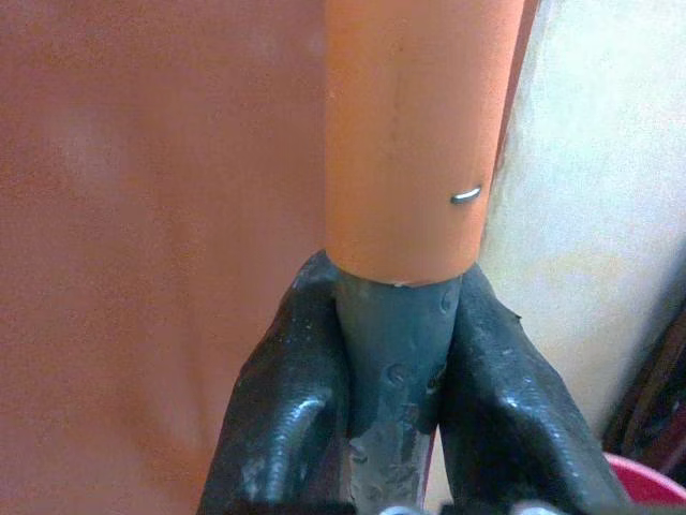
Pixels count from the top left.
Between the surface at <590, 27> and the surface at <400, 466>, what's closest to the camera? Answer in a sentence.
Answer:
That would be the surface at <400, 466>.
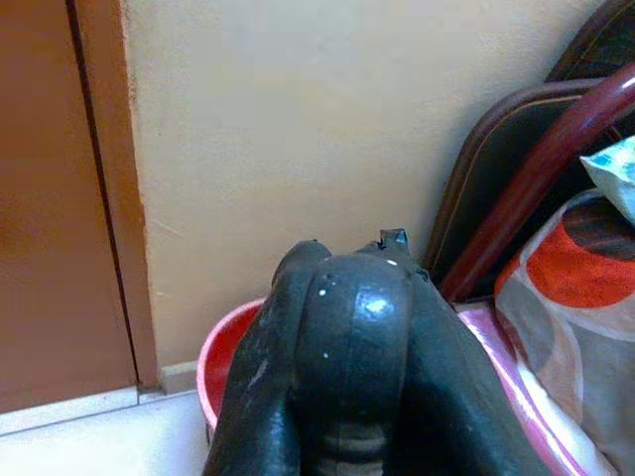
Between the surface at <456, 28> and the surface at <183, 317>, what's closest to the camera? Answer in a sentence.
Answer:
That would be the surface at <456, 28>.
